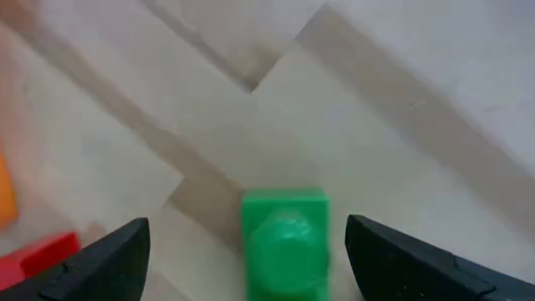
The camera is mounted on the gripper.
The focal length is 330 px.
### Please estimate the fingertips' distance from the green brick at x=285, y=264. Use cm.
~1.3 cm

